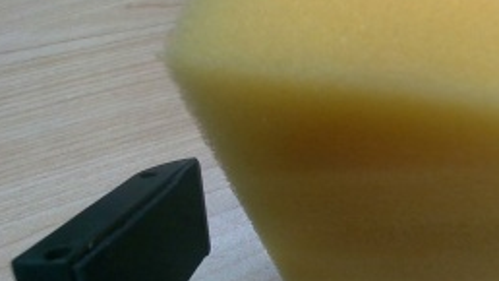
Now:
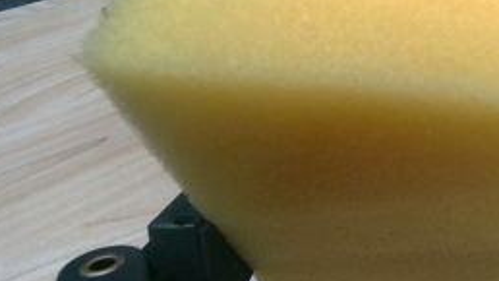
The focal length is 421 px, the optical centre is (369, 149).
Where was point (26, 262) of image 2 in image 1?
[55, 34]
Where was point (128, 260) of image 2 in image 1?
on the gripper
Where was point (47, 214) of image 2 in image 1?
out of view
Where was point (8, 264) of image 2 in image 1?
[36, 33]
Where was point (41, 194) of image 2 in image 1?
out of view
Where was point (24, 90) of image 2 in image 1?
out of view
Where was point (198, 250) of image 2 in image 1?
on the gripper
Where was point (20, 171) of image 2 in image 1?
out of view
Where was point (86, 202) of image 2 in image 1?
out of view
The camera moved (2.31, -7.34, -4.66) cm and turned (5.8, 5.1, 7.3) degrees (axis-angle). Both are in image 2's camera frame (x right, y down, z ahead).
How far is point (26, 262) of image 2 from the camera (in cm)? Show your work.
Match in image 1: (55, 34)
Lens distortion: small
Without the rotation = (55, 34) rotated by (-5.8, -5.1, -7.3) degrees = (-11, 117)
Disparity in y = 117 − 262 = -145 px
Pixels from centre = 117 − 149 = -32 px
Depth = (focal length × move down − pixels from centre × move ahead) / disparity = (421 × (-7.34) − (-32) × (-4.66)) / (-145) = (-3090.14 − 149.12) / (-145) = -3239.26 / (-145) = 22.3 cm
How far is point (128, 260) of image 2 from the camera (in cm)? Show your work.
Match in image 1: it moves with the camera, so can't triangulate
Depth ≈ 6.7 cm
